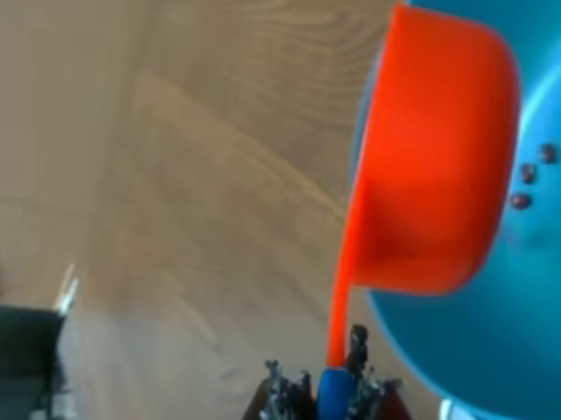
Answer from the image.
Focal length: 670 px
What is the distance between the camera and the spot at pixel <417, 130>, in millimetres? Number only.
Answer: 125
In this photo, does the spot at pixel <355, 64> lie less than 200 mm from the point the shot was taken from? Reply YES or NO.
Answer: NO
What's the straight distance from the spot at pixel <535, 355> over to the spot at pixel <355, 64>, in millimetres? Number only.
Answer: 284
Range to the spot at pixel <440, 264>, in millimetres? Number only.
Answer: 134
Give an estimate of the distance between the spot at pixel <100, 147> and the spot at pixel <417, 130>. Report lengths in millimetres. Number only.
Answer: 891
Is the spot at pixel <190, 324> farther from the camera than the spot at pixel <100, 147>? Reply YES or NO.
Answer: NO
